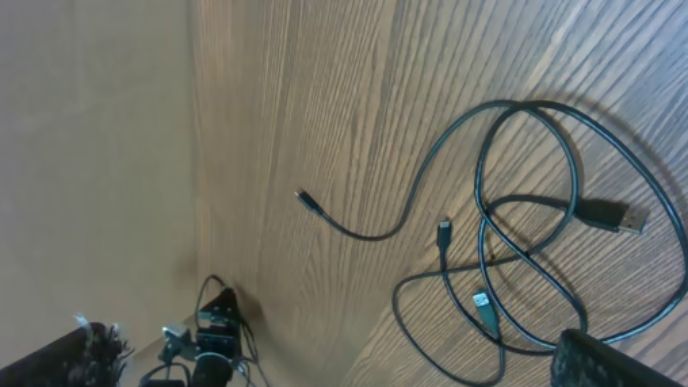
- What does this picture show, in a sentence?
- A wrist or gripper camera view of black USB-style cables lying tangled on a wood-grain surface, beside a plain tan area.
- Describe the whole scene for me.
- Two thin dark cables lie loosely looped and overlapping on a wood-grain surface, with their connectors exposed. A plain tan surface fills the left side of the view, and a bundle of black wires and dark parts sits near the bottom left. Dark gripper tips poke in at the bottom edge.
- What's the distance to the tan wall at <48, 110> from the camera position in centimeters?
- 46.1 centimeters or so.
